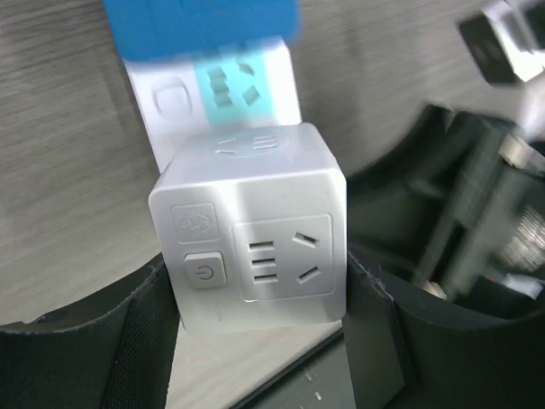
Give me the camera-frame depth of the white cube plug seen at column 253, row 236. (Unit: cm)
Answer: 11
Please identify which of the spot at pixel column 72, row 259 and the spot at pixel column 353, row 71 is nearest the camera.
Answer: spot at pixel column 72, row 259
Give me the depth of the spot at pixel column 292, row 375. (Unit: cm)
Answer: 30
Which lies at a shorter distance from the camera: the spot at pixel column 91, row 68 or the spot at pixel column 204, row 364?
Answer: spot at pixel column 91, row 68
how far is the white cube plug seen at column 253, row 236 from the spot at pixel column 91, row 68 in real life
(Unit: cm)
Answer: 14
